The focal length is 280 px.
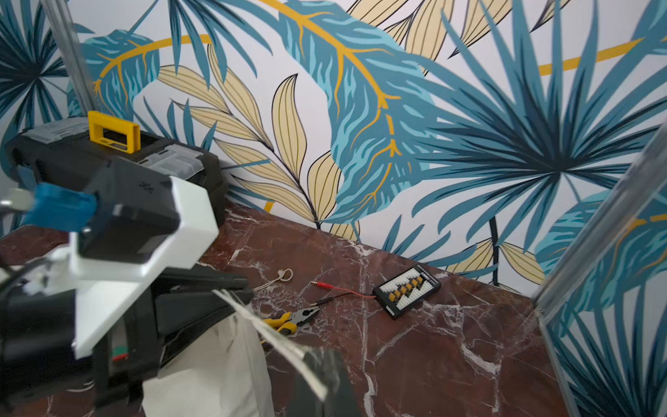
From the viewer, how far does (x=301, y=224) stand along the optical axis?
2.399ft

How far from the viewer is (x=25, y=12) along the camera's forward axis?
22.12 inches

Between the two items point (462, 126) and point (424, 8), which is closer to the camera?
point (424, 8)

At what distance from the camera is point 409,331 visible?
1.752ft

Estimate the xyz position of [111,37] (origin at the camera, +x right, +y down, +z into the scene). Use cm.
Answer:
(-52.3, -37.4, 62.1)

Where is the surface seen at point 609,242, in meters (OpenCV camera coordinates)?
(0.505, 0.058, 0.533)

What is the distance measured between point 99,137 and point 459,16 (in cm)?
73.0

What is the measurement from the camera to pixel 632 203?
49.9cm

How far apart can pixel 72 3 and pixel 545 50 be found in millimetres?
969

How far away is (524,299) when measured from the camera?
636 mm

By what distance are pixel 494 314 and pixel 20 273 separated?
69.5cm

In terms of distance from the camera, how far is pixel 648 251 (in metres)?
0.464

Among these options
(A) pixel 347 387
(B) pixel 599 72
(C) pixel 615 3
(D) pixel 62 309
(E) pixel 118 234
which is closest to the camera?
(A) pixel 347 387

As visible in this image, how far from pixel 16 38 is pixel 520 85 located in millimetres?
1011

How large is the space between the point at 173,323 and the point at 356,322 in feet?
1.370

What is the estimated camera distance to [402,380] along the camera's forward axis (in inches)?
18.12

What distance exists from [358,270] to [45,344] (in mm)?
544

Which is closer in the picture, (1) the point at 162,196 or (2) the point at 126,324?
(1) the point at 162,196

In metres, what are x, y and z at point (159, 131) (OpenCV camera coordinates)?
(-0.468, -0.193, 0.718)

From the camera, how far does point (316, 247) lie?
673 millimetres

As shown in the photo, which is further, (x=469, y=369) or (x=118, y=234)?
(x=469, y=369)

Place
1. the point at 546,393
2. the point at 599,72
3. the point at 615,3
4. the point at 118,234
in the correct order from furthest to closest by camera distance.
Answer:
the point at 546,393 > the point at 599,72 > the point at 615,3 > the point at 118,234

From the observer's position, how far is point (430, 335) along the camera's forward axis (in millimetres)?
532
